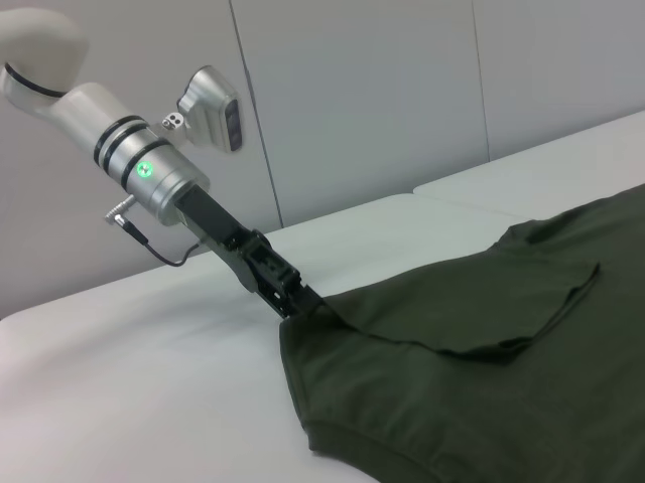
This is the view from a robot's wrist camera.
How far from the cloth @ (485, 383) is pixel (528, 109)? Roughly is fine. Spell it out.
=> Seven hundred sixty millimetres
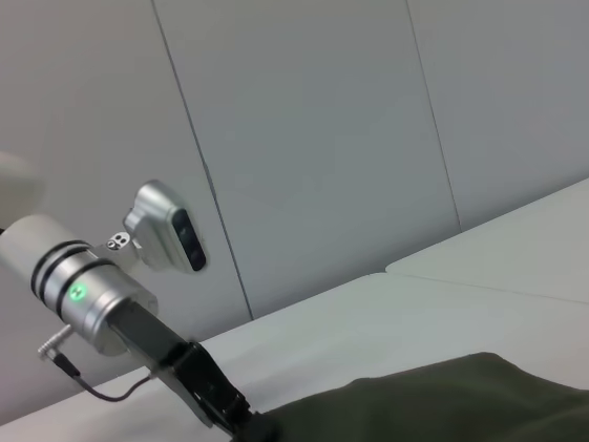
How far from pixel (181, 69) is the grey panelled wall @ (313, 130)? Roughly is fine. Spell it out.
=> Two hundred six millimetres
